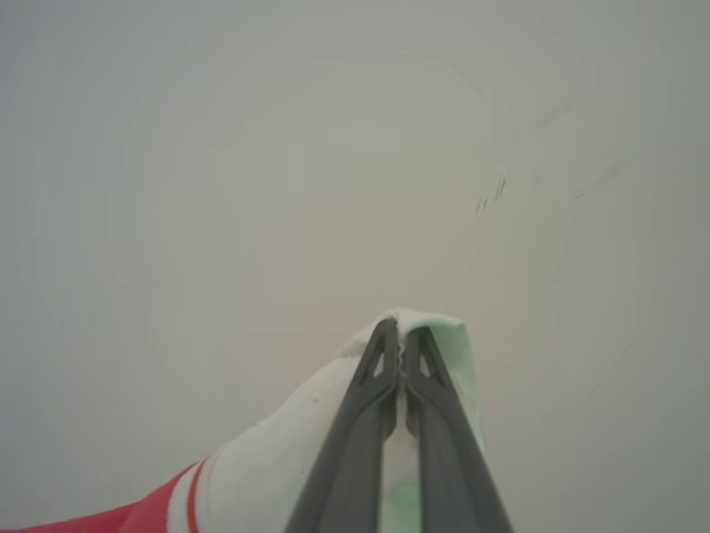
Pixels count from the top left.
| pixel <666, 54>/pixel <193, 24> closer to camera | pixel <666, 54> |
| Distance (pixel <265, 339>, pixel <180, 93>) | 32.8 centimeters |
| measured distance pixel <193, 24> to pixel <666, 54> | 54.5 centimeters |
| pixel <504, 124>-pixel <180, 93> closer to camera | pixel <504, 124> |
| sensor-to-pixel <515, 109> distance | 35.2 centimeters |
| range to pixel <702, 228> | 28.7 centimeters |
